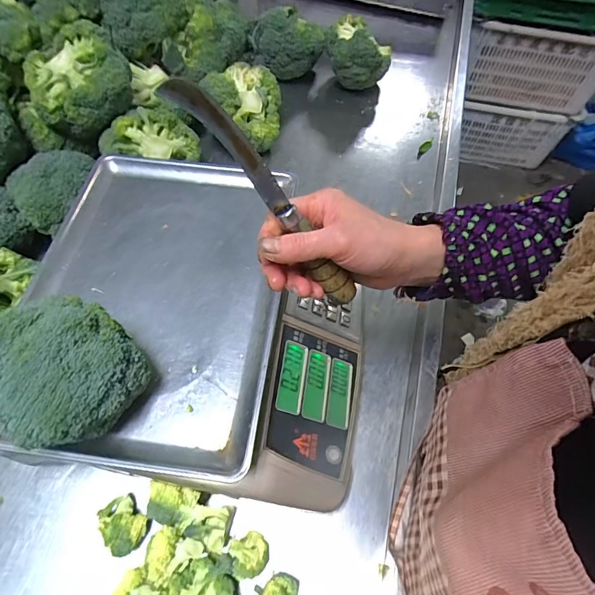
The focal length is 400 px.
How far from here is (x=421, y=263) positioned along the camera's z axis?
30.5 centimetres

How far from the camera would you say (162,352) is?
37.9 centimetres

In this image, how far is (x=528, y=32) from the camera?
4.292 ft

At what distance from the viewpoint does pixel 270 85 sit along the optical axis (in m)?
0.61

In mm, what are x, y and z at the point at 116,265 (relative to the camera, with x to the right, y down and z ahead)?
(-191, -34, 425)

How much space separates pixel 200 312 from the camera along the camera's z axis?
0.40 meters

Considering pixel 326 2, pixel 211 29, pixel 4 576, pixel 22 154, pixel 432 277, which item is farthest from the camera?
pixel 326 2

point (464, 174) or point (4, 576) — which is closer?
point (4, 576)

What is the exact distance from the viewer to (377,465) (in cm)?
43.4

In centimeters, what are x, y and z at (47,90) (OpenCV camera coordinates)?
(-30.7, -25.4, 49.7)

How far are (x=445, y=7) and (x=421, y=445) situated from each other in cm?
91.6

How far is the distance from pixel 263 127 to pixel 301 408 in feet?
1.40

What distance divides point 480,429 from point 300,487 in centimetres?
20.6

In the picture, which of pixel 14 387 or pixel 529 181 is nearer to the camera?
pixel 14 387

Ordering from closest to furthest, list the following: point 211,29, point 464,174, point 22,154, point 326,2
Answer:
point 22,154
point 211,29
point 326,2
point 464,174

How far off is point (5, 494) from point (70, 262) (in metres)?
0.25

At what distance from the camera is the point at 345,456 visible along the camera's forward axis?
0.41 m

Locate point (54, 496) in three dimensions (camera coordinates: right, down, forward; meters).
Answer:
(-0.249, 0.204, 0.414)

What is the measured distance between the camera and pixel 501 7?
1.27m

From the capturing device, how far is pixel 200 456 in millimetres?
326

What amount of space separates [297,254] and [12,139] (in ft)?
1.42

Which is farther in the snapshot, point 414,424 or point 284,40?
point 284,40

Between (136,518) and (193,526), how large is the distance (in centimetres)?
6.9
